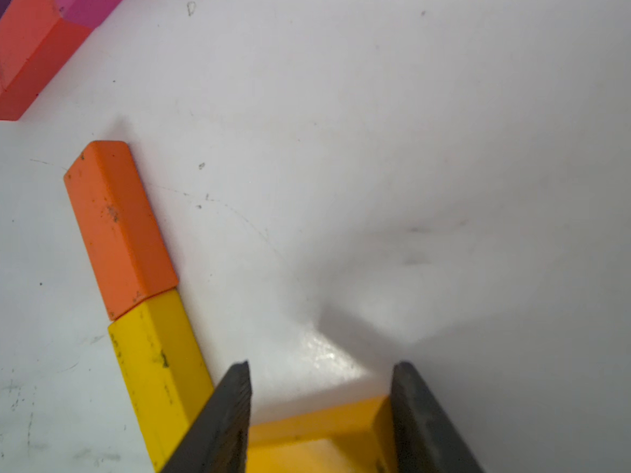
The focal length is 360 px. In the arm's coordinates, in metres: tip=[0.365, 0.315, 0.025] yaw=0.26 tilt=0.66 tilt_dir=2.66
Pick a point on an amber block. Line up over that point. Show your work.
Amber block: pixel (317, 465)
Going straight down, the gripper lands at: (341, 367)
Gap right in the picture ≈ 0.002 m
Gap up in the picture ≈ -0.017 m
Picture right, in the arm's axes = (cos(yaw), sin(yaw)) = (cos(0.26), sin(0.26)) = (0.966, 0.257)
Picture up, in the arm's axes = (-sin(yaw), cos(yaw)) = (-0.257, 0.966)
Move = gap right · picture right + gap up · picture up = 0.002 · (0.966, 0.257) + (-0.017) · (-0.257, 0.966) = (0.006, -0.016) m
New position = tip + move = (0.365, 0.315) + (0.006, -0.016) = (0.371, 0.299) m
Length of the move = √(0.006² + (-0.016)²) = 0.017 m
Lined up before moving (within 0.02 m)? 0.017 < 0.02, so yes
